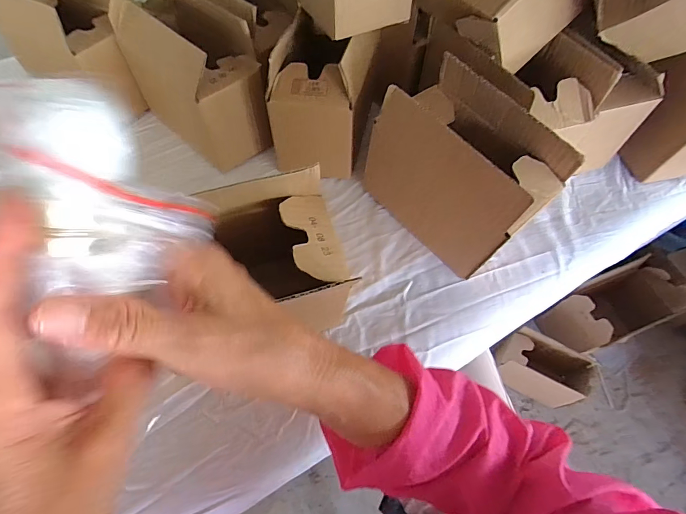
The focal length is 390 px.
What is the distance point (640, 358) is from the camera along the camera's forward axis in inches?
48.85

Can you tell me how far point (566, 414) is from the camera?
3.550 ft

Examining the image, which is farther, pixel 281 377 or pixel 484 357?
pixel 484 357

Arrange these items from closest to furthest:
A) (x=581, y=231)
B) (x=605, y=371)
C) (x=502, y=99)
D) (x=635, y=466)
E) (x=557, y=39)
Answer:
(x=502, y=99), (x=557, y=39), (x=581, y=231), (x=635, y=466), (x=605, y=371)

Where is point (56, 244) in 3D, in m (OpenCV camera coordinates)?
(-0.109, -0.005, 0.147)

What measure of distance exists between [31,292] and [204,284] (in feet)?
0.193

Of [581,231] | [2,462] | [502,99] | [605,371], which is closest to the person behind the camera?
[2,462]

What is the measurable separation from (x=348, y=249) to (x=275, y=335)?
31.5cm

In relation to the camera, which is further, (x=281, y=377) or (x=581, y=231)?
(x=581, y=231)

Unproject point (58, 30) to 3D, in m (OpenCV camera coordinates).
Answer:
(-0.326, -0.260, 0.444)

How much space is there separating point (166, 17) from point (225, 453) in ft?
1.773

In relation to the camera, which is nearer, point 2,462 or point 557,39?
point 2,462

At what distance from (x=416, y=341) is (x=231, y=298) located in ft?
0.987

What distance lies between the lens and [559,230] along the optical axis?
1.669 feet

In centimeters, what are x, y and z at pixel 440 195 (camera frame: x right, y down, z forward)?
(9.9, -6.3, 40.2)

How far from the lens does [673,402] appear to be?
111.9 cm

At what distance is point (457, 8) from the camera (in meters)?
0.393

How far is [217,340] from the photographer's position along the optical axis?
0.153 m

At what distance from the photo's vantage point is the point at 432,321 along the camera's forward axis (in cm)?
44.0

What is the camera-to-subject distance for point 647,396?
3.680 feet

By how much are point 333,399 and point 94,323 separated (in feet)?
0.341

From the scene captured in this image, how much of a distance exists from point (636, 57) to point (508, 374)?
763 millimetres

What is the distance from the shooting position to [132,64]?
1.639ft
